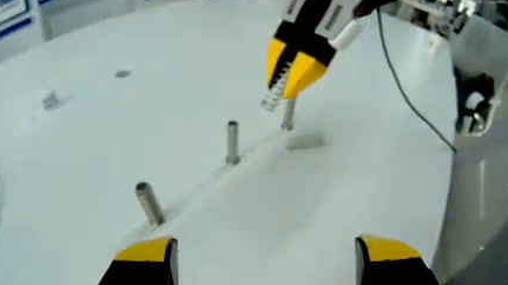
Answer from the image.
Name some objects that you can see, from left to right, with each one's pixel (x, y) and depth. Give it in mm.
- metal cylinder: [145, 194]; 192 mm
- metal cylinder: [232, 157]; 294 mm
- metal cylinder: [290, 104]; 336 mm

